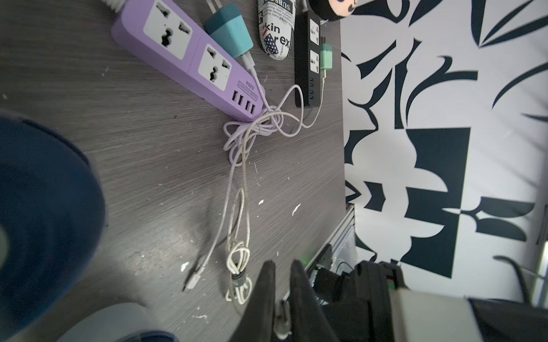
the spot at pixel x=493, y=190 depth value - 478 millimeters
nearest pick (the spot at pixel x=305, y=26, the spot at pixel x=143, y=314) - the spot at pixel x=143, y=314
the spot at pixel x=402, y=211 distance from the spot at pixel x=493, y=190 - 213 millimeters
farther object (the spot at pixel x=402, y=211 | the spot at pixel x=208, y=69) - the spot at pixel x=402, y=211
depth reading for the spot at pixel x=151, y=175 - 193 millimeters
